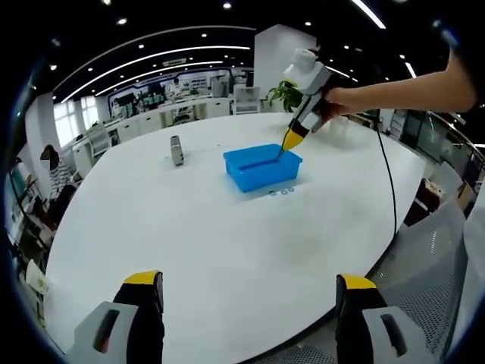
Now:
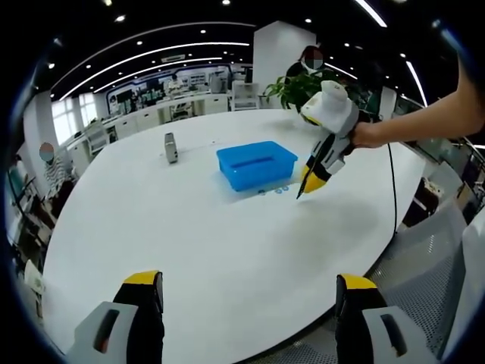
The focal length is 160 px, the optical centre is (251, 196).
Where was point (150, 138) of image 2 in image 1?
[154, 141]
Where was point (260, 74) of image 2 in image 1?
[261, 78]
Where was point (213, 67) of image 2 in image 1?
[214, 70]
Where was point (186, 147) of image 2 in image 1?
[191, 150]
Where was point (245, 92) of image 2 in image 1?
[246, 96]
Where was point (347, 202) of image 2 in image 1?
[350, 202]
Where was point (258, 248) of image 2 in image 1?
[266, 246]
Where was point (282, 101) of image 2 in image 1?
[284, 104]
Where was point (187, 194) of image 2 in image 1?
[195, 195]
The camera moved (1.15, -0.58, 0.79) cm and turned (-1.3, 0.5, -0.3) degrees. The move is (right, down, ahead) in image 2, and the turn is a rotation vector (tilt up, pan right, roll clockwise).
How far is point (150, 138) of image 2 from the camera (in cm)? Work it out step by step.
In image 1: (154, 141)
Lens distortion: too large to triangulate
Depth: about 65.1 cm
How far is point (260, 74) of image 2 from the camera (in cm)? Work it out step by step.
In image 1: (261, 78)
Lens distortion: too large to triangulate
Depth: about 267.6 cm
